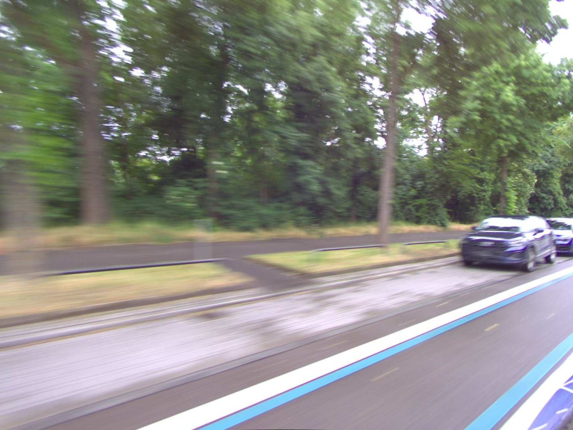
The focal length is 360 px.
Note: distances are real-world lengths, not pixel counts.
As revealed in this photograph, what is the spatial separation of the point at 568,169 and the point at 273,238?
2079 inches

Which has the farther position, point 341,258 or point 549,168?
point 549,168

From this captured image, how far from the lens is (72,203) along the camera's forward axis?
13.6 m

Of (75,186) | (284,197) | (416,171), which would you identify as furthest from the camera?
(416,171)

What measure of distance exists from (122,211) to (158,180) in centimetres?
773

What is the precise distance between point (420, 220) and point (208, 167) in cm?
1814

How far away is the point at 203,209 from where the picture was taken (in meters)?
15.7

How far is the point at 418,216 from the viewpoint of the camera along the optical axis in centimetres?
2439

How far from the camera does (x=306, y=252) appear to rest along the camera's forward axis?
33.6ft

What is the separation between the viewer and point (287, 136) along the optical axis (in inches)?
542

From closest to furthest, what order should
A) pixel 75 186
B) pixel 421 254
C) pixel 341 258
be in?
pixel 341 258 → pixel 421 254 → pixel 75 186

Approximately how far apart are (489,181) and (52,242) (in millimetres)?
29593

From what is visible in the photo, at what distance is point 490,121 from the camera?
19500 millimetres

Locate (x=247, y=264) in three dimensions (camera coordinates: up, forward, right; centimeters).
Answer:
(-117, 886, -97)

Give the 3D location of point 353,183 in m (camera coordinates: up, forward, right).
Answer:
(1.77, 20.62, 3.86)

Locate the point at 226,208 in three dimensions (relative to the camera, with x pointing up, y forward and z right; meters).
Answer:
(0.25, 13.77, -2.32)

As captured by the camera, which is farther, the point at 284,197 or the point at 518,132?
the point at 518,132

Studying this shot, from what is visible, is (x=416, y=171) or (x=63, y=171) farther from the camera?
(x=416, y=171)

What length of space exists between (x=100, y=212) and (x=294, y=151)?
797 centimetres

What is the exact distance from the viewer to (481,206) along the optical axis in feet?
93.9

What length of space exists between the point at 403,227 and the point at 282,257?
1345 cm

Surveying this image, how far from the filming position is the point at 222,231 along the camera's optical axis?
13.5 m

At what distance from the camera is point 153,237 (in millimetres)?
11343
